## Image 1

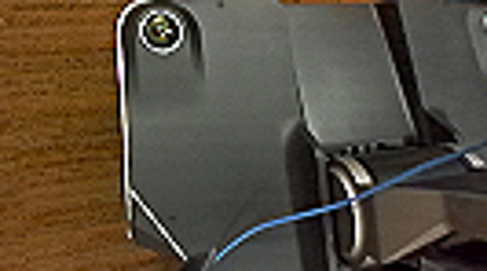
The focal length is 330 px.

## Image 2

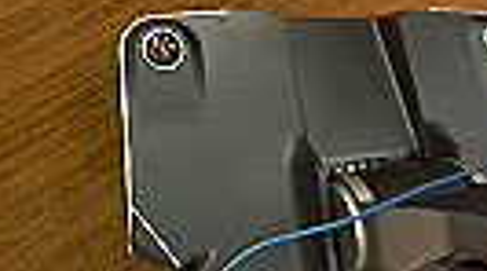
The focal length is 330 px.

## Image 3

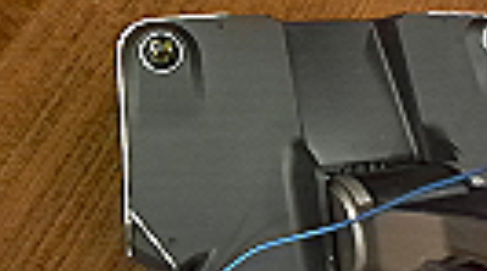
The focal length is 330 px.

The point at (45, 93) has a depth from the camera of 68.2 centimetres.
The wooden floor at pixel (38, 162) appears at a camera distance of 67.3 centimetres.
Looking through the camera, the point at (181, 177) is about 41.2 centimetres away.
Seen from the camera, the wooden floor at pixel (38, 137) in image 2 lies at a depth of 66.6 centimetres.
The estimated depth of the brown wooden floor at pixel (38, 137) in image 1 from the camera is 64.9 centimetres.
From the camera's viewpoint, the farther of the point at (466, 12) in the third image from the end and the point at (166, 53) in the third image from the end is the point at (466, 12) in the third image from the end.
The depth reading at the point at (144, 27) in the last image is 43.5 centimetres.
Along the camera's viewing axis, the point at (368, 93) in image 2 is 50.2 centimetres out.
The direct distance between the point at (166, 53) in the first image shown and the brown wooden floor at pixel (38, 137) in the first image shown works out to 38.0 centimetres.
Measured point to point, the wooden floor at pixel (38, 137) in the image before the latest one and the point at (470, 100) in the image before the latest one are 77.2 centimetres apart.
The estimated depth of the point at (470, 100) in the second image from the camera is 50.3 centimetres.
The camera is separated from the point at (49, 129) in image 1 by 66.5 centimetres.
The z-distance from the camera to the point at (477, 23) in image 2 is 52.8 centimetres.
